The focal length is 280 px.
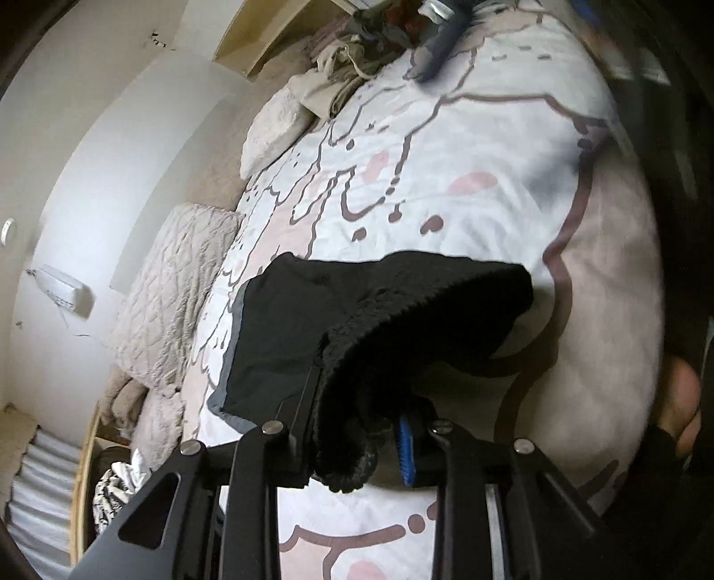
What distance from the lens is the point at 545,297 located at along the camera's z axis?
13.2 cm

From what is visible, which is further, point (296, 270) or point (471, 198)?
point (296, 270)

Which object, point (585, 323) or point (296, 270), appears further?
point (296, 270)

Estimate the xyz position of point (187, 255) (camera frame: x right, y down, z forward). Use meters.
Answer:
(-0.566, -0.169, 0.793)

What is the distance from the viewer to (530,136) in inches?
6.62

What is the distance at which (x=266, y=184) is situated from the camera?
2.537 feet

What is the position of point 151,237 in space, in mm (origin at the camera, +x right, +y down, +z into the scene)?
(-960, -322, 1002)

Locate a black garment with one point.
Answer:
[348,321]

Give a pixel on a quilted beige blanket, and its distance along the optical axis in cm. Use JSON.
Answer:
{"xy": [174, 286], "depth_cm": 77.2}

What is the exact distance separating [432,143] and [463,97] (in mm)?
90

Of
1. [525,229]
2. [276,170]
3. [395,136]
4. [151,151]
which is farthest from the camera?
[151,151]

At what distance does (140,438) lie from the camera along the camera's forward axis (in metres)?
0.57

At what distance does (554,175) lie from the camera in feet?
0.48

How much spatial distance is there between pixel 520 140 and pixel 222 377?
0.54 m

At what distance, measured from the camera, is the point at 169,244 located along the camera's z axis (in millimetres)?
813

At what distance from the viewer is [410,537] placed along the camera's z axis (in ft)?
0.40

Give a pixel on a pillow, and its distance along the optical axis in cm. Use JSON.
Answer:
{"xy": [272, 130], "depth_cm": 67.0}

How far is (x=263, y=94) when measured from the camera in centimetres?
99.8

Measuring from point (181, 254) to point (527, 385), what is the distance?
0.98m

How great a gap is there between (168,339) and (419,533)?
0.89 metres
